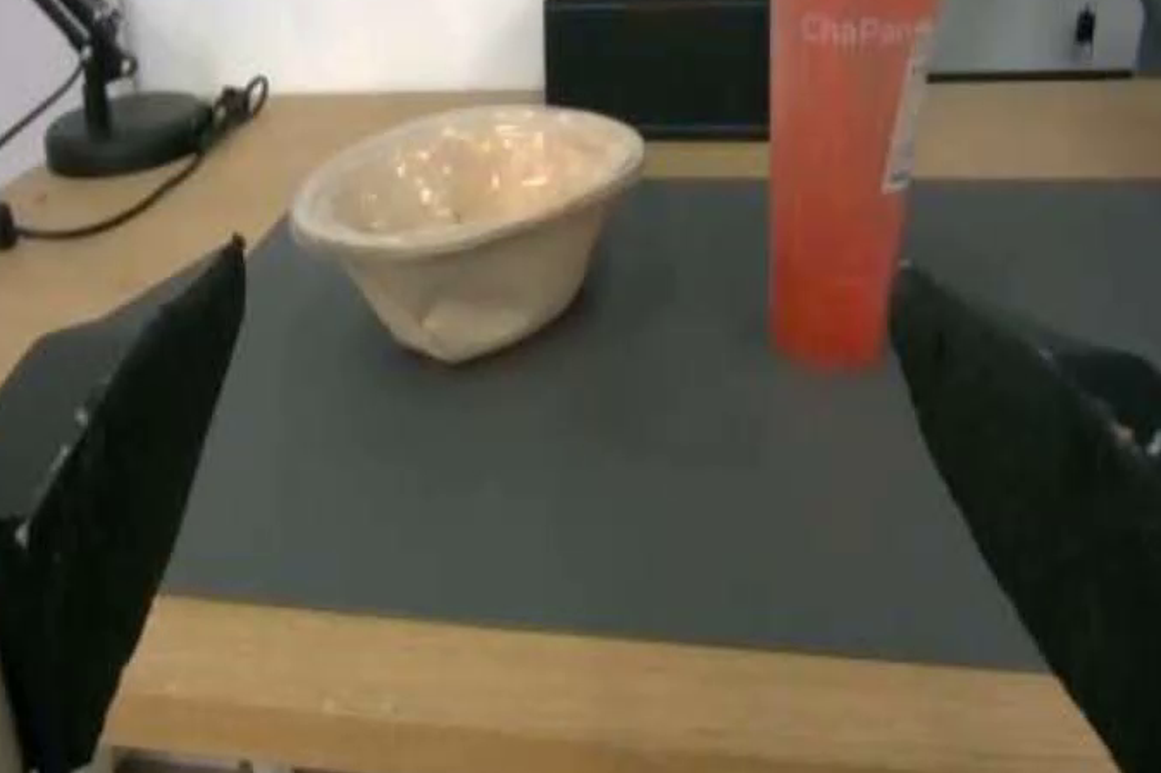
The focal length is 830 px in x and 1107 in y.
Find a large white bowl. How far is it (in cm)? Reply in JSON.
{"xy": [441, 245], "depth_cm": 37.3}
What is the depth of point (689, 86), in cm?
69.5
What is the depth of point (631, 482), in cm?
35.0
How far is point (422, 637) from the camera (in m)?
0.29
